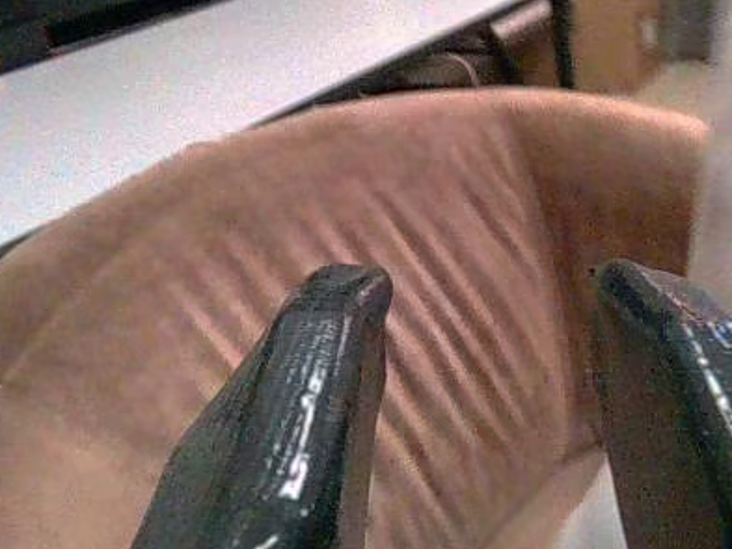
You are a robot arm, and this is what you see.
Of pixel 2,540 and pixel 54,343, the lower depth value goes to pixel 2,540.
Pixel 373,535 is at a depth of 53 cm.
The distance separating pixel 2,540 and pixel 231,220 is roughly 25 cm.
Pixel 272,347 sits 8 cm from the camera.
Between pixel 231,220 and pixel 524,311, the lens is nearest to pixel 231,220.
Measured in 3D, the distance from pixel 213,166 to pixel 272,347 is 52 cm.
